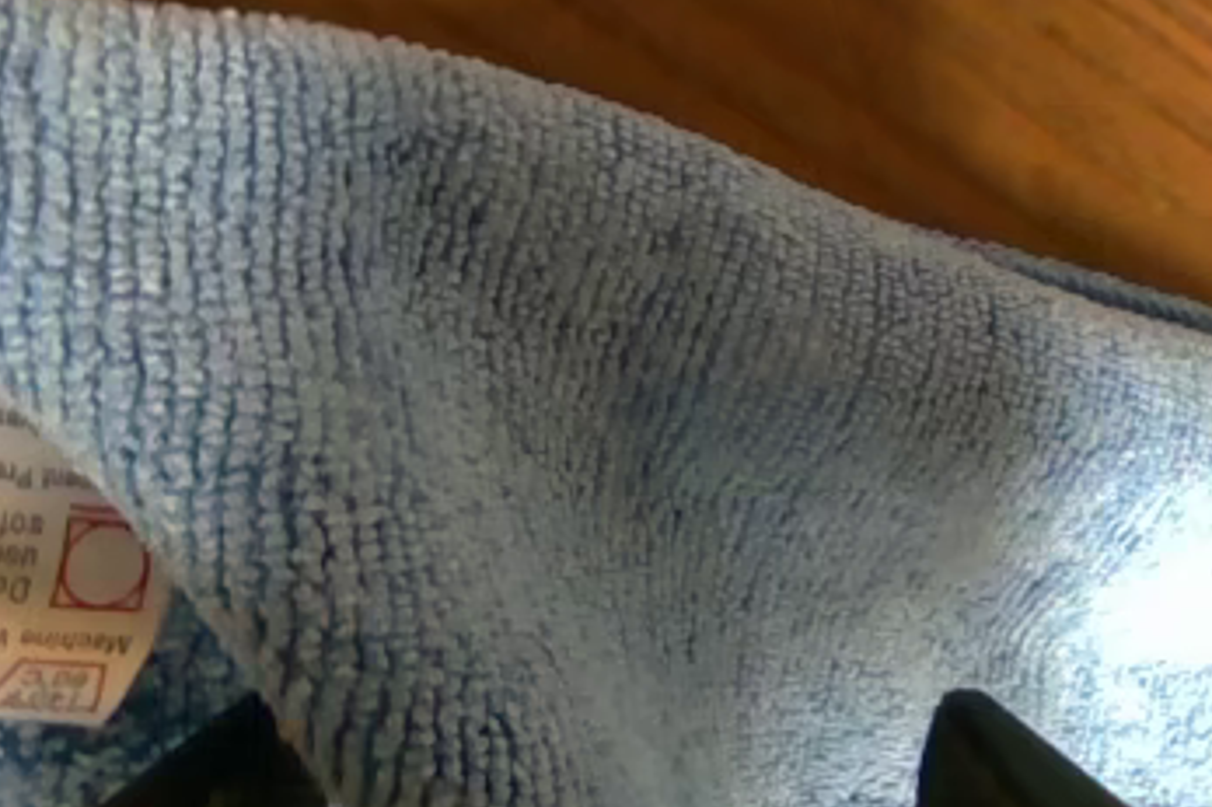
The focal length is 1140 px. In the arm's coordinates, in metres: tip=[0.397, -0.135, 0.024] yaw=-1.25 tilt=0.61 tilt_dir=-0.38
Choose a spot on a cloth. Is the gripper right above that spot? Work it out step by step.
Cloth: pixel (626, 462)
Where the gripper would land: (599, 745)
Error right in the image: about 0.008 m
Error up in the image: about 0.023 m
Image right, in the arm's axes = (cos(yaw), sin(yaw)) = (cos(-1.25), sin(-1.25)) = (0.315, -0.949)
Image up, in the arm's axes = (-sin(yaw), cos(yaw)) = (0.949, 0.315)
Move = error right * image right + error up * image up = 0.008 * (0.315, -0.949) + 0.023 * (0.949, 0.315) = (0.024, 0.000) m
Goal = tip + move = (0.397, -0.135) + (0.024, 0.000) = (0.421, -0.135) m
Distance to move = sqrt(0.024^2 + 0.000^2) = 0.024 m
Lined up (within 0.02 m)? 0.024 >= 0.02, so no
